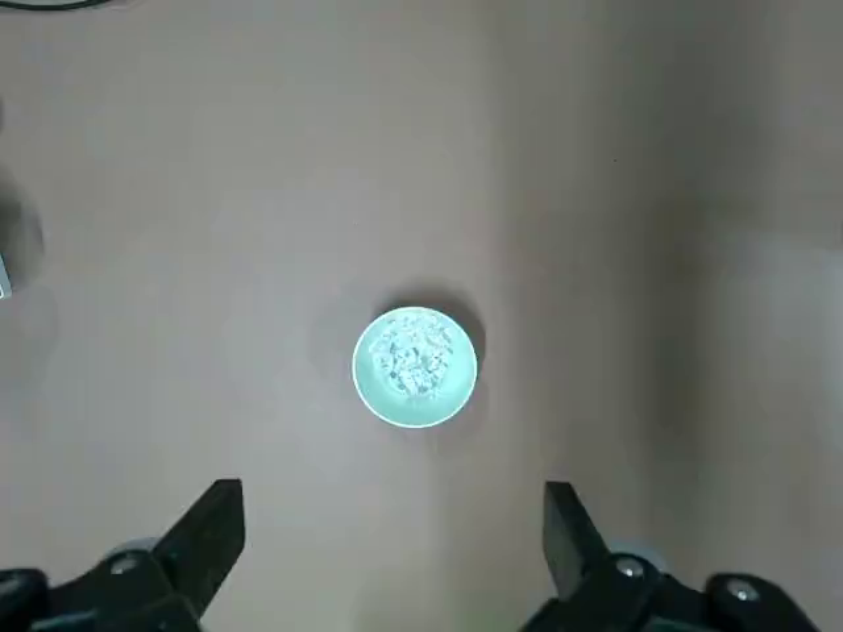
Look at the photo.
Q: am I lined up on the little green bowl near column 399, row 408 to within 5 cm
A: no
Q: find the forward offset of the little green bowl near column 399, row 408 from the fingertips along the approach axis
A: 42.5 cm
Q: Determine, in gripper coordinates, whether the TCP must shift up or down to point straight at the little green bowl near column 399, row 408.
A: down
